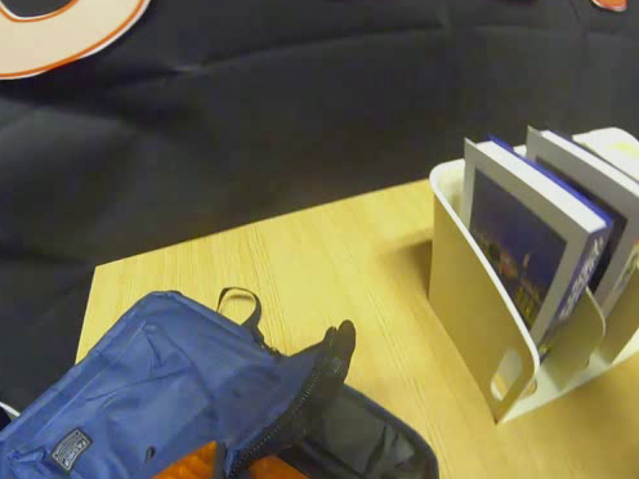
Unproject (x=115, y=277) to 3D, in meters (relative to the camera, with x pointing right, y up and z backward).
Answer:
(-0.332, -0.068, -0.612)

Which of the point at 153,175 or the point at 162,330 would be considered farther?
the point at 153,175

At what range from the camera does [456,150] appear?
672mm

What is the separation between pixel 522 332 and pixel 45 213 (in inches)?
24.38

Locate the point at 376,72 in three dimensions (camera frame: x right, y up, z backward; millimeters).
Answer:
(89, 254, -517)

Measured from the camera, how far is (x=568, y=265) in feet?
0.896

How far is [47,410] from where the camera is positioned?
0.948 feet

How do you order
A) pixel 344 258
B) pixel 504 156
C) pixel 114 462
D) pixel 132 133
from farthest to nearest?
pixel 344 258
pixel 132 133
pixel 504 156
pixel 114 462

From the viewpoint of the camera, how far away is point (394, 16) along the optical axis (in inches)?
17.84

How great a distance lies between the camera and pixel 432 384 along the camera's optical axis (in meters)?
0.418

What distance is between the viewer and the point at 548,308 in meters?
0.306

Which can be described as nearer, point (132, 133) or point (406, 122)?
point (132, 133)

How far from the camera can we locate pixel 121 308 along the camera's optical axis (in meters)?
0.560

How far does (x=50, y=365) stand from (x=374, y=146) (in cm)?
74.4

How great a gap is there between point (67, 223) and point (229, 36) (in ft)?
1.291

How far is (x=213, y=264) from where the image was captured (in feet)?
2.003

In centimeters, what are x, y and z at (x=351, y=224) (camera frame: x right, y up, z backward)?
(5.0, 2.7, -64.6)

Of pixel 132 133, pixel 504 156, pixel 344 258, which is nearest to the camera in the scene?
pixel 504 156

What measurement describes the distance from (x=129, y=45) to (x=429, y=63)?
393mm

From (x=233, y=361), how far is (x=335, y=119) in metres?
0.388

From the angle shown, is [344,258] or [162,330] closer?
[162,330]

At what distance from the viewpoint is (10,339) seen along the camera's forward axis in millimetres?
571

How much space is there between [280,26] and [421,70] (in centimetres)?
21.5
